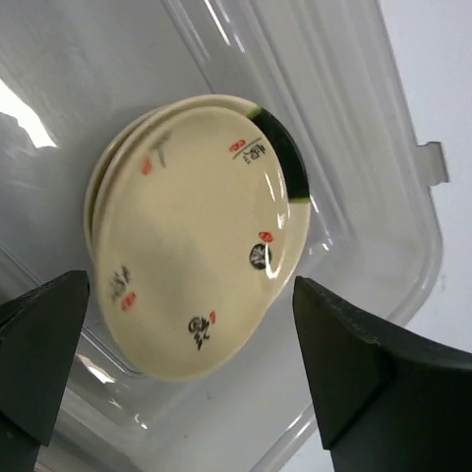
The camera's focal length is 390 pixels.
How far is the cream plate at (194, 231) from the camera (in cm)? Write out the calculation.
True span ≈ 15.3 cm
Edge pixels: (171, 378), (210, 107)
Span in pixels = √((210 − 171)² + (378 − 107)²) = 274 px
Depth = focal length × true span ÷ span in pixels = 390 × 15.3 ÷ 274 = 21.8 cm
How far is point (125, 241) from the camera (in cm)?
20.6
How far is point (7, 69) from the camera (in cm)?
21.1
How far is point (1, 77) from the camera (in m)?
0.21
